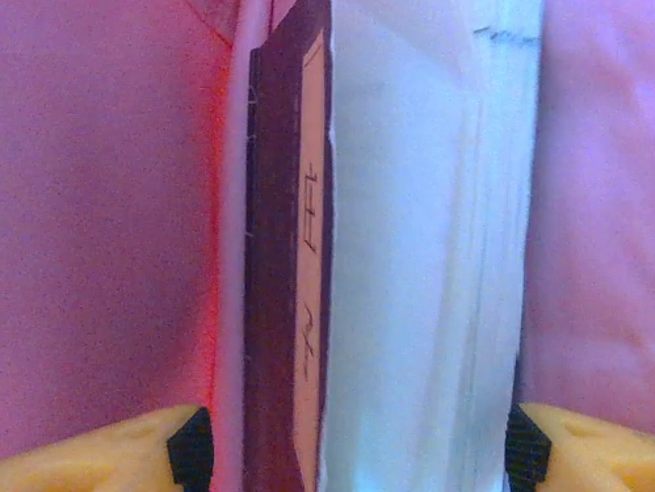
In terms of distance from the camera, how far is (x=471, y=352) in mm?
92

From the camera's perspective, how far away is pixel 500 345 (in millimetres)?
94

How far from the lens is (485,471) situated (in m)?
0.09

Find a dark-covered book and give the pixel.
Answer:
(285, 308)

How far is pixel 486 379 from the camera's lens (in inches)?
3.68

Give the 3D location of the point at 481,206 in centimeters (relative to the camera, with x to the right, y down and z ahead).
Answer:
(2.8, -0.7, 9.1)

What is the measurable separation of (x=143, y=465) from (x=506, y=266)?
0.07 m

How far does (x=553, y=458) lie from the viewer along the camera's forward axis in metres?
0.07

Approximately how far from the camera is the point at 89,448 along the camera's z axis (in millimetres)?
75

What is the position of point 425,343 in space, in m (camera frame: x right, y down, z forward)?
(0.018, 0.018, 0.094)

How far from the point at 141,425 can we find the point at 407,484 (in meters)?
0.05

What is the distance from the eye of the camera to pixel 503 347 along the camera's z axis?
0.09 metres

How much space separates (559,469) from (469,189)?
0.05m

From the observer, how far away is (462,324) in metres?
0.09
